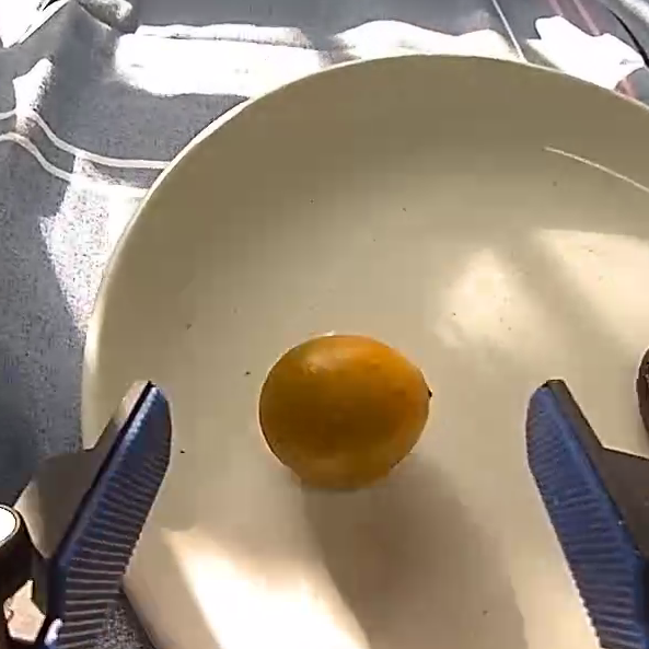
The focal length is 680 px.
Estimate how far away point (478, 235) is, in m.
0.230
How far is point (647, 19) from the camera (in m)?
0.379
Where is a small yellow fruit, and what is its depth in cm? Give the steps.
Pixel: (344, 404)
Endpoints: (285, 464), (398, 351)
Apparent span = √((398 − 285)² + (464 − 351)²) = 160 px
Actual span ≈ 3.7 cm
Distance = focal length × actual span ÷ apparent span = 680 × 3.7 ÷ 160 = 15.7 cm
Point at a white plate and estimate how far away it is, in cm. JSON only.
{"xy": [508, 221], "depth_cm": 23.6}
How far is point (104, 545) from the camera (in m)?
0.082
